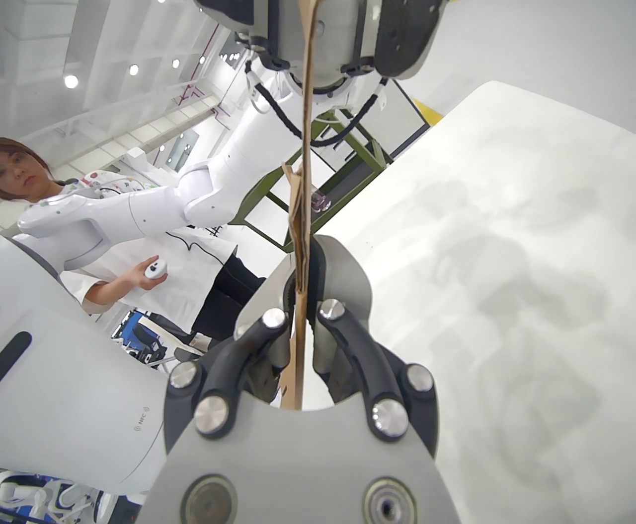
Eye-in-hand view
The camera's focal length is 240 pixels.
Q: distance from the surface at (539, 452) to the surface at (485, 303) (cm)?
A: 13.7
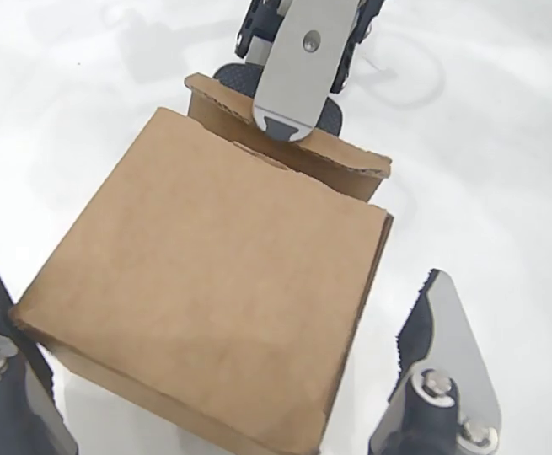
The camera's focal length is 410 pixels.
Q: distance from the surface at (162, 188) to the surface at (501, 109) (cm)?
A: 27.2
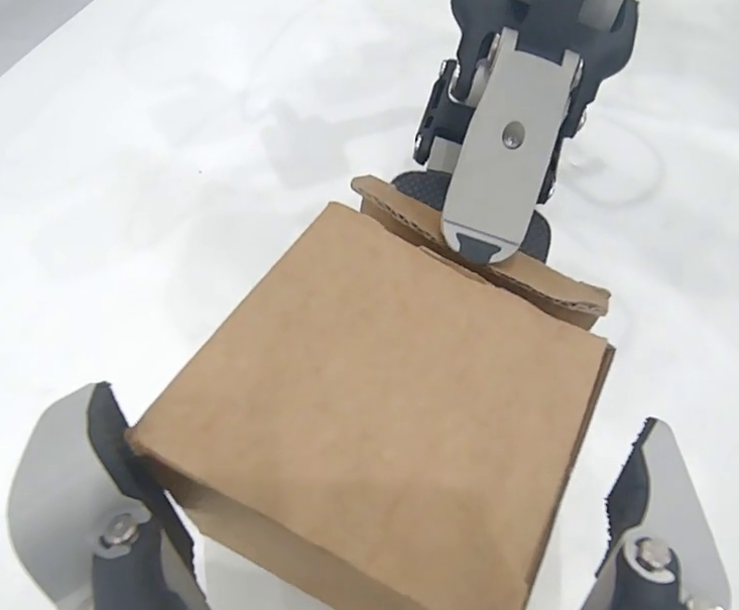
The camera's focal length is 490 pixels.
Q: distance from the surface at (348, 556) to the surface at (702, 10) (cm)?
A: 47.7
